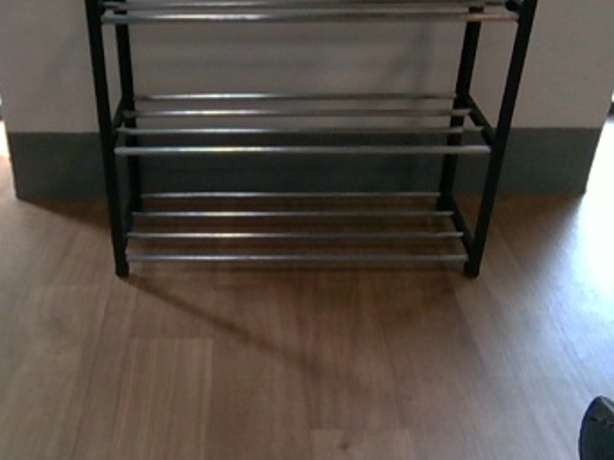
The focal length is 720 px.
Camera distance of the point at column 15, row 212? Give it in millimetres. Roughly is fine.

1100 mm

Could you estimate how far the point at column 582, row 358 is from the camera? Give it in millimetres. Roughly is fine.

889 mm

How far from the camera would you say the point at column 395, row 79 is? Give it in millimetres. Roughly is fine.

1172 mm

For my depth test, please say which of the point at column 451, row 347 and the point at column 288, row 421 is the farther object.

The point at column 451, row 347

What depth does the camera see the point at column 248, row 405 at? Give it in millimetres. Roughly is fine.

779 mm

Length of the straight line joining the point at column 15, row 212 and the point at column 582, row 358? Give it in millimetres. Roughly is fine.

840 mm

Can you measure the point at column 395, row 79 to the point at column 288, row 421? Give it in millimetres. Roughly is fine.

624 mm

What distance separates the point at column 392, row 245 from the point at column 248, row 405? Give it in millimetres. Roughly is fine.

402 mm

